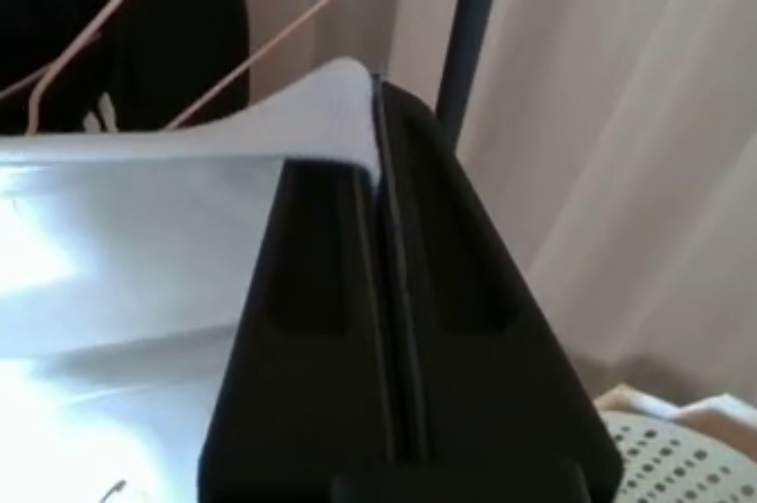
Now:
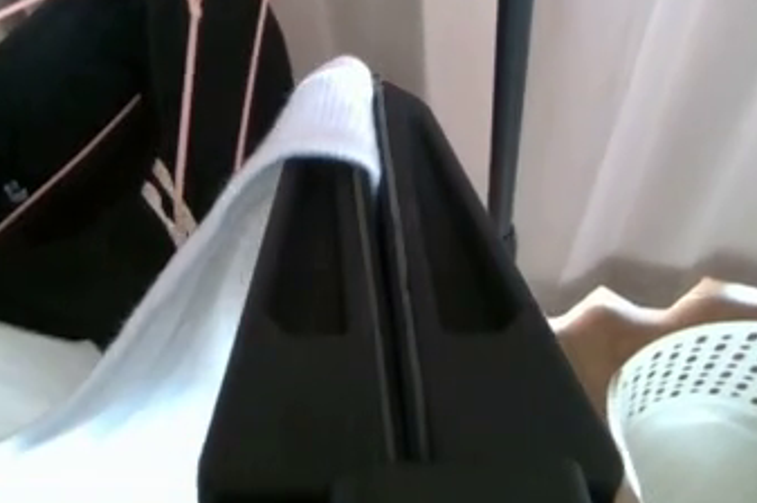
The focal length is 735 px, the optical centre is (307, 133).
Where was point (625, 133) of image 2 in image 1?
[570, 206]
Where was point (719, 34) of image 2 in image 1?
[676, 127]
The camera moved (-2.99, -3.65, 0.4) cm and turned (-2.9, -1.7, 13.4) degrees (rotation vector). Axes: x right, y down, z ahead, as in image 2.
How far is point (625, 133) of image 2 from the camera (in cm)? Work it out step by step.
Same point in image 1: (570, 206)
Lens distortion: small
With the camera's turn undone = (570, 206) rotated by (2.9, 1.7, -13.4) degrees = (600, 104)
Parallax in y = 104 - 133 = -29 px
Pixels from centre = 104 - 133 = -29 px
Depth = (focal length * move down - pixels from centre * move ahead) / parallax = (735 * (-3.65) - (-29) * 0.4) / (-29) = (-2682.75 - (-11.6)) / (-29) = -2671.15 / (-29) = 92.1 cm
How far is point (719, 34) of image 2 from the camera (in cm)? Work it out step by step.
Same point in image 1: (676, 127)
Lens distortion: small
With the camera's turn undone = (676, 127) rotated by (2.9, 1.7, -13.4) degrees = (689, 0)
Parallax in y = 0 - 34 = -34 px
Pixels from centre = 0 - 133 = -133 px
Depth = (focal length * move down - pixels from centre * move ahead) / parallax = (735 * (-3.65) - (-133) * 0.4) / (-34) = (-2682.75 - (-53.2)) / (-34) = -2629.55 / (-34) = 77.3 cm
